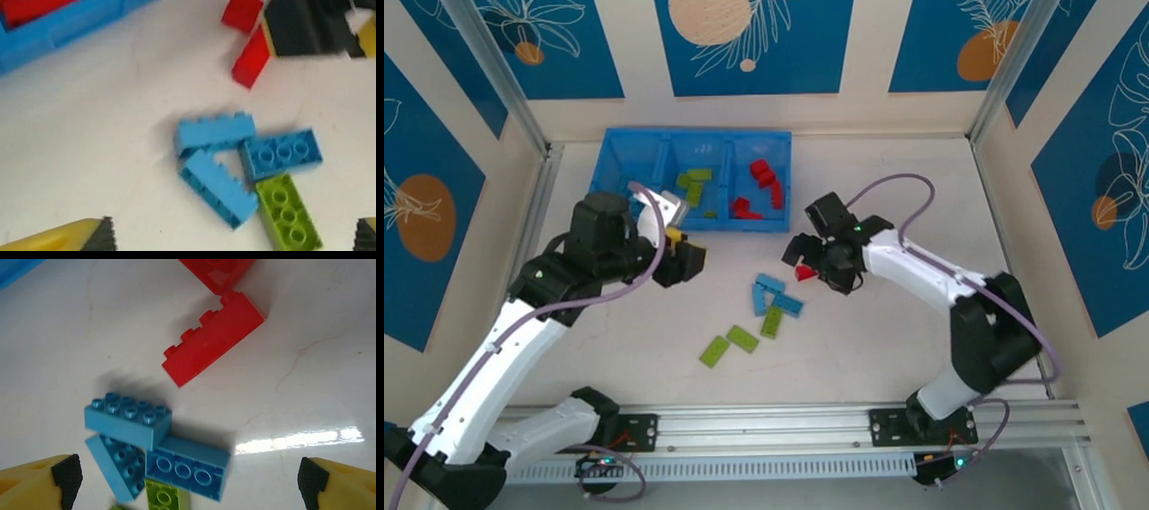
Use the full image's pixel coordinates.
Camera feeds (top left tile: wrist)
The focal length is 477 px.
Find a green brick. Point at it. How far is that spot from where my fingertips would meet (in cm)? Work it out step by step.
Where the fingertips would meet: pixel (233, 242), depth ≈ 9.4 cm
Green brick: pixel (286, 216), depth ≈ 37.9 cm
Forward = object depth - fingertip depth = 37.9 - 9.4 = 28.5 cm
Right of the fingertips ≈ 4.8 cm
Down from the fingertips ≈ 8.6 cm
Total distance = sqrt(forward^2 + right^2 + down^2) = sqrt(28.5^2 + 4.8^2 + 8.6^2) = 30.2 cm
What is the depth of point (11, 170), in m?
0.361
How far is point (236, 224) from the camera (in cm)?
37.0
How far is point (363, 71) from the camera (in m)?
0.483
